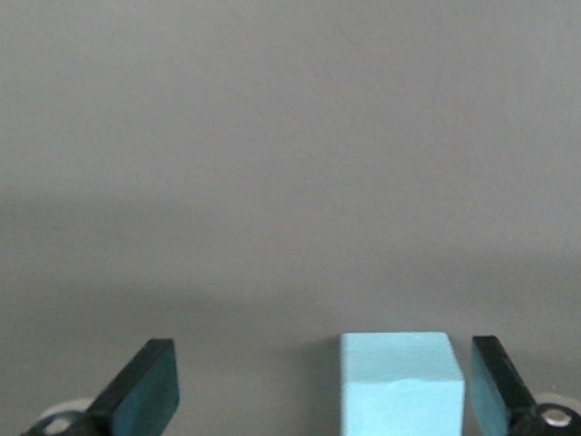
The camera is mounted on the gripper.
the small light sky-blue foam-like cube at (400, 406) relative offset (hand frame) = 0.032 m to the right, 0.061 m down and 0.087 m forward
